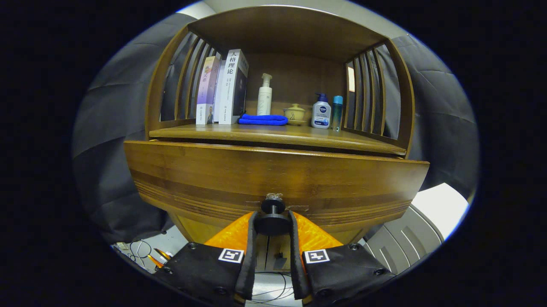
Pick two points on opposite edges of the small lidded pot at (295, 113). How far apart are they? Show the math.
True span ≈ 6.8 cm
Edge pixels: (283, 114), (304, 114)
Span in the image = 304 - 283 = 21 px
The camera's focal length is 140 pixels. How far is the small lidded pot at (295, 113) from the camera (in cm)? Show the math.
Depth = focal length · true span / span in the image = 140 · 6.8 / 21 = 45.3 cm
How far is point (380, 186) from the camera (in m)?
0.15
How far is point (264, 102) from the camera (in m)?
0.40
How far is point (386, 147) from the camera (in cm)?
19.8
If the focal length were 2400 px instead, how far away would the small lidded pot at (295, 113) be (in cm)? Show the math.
Depth = focal length · true span / span in the image = 2400 · 6.8 / 21 = 777.1 cm
